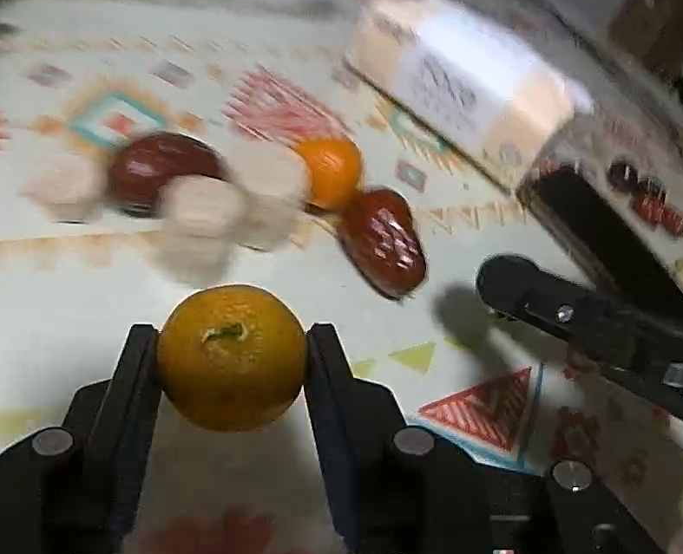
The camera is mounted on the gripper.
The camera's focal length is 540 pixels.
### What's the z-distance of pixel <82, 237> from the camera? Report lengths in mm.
186 millimetres from the camera.

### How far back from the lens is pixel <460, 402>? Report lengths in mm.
It's 207 millimetres away.

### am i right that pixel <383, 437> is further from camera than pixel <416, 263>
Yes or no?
No

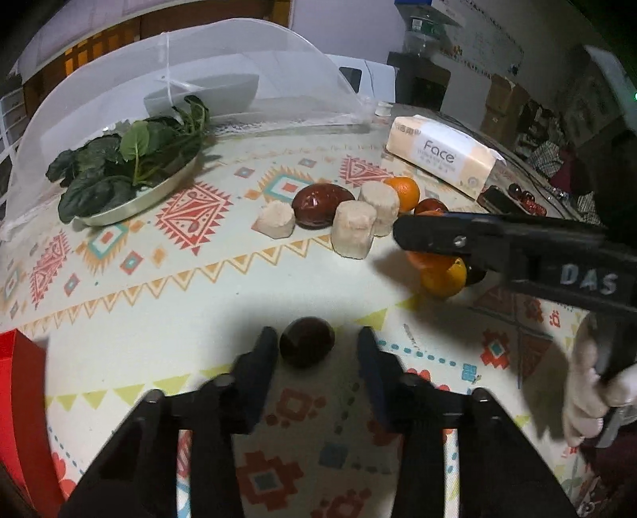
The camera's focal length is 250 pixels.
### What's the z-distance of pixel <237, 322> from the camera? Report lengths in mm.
132 millimetres from the camera.

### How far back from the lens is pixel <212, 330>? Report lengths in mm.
It's 127 millimetres away.

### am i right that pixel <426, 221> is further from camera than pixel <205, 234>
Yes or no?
No

